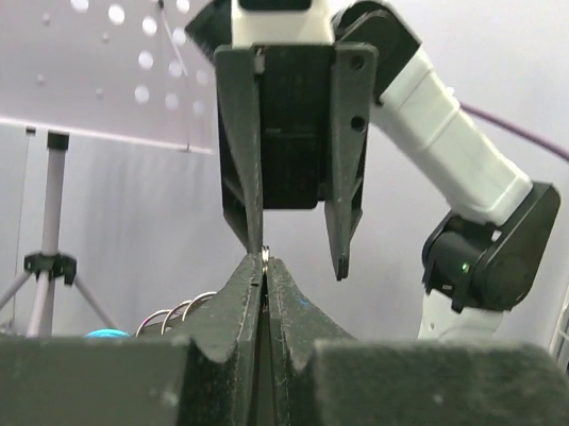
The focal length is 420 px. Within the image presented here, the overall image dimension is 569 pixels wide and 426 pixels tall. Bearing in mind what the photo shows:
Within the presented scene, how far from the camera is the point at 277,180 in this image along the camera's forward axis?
261 mm

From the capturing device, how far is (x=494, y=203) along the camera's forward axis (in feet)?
1.271

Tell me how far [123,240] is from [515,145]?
2.333 feet

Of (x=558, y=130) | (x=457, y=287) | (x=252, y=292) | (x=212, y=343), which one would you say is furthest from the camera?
(x=558, y=130)

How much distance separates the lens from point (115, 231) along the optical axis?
78.9 cm

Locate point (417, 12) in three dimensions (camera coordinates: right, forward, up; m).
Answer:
(0.214, 0.677, 0.324)

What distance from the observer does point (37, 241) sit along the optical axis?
0.831 meters

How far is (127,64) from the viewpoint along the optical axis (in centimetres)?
50.9

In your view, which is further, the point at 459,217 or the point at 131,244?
the point at 131,244

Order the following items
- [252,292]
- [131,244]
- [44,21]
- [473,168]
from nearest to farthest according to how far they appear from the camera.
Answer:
1. [252,292]
2. [473,168]
3. [44,21]
4. [131,244]

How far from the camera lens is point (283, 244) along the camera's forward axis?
755 millimetres

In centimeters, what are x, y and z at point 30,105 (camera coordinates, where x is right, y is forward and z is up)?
(-27.8, 44.3, 11.8)

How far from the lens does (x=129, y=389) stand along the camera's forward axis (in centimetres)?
3.1

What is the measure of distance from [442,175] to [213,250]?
48.7cm

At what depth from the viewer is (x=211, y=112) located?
60.4 cm

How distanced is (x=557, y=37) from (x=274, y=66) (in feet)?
2.064

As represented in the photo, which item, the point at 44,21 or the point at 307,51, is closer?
the point at 307,51

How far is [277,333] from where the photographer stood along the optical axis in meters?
0.081

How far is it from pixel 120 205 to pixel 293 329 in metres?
0.767

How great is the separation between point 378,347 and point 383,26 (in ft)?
1.023

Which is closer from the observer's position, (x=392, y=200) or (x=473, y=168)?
(x=473, y=168)

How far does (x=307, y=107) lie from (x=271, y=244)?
1.737ft

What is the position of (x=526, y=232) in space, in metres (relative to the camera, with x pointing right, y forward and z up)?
(0.220, 0.383, -0.018)
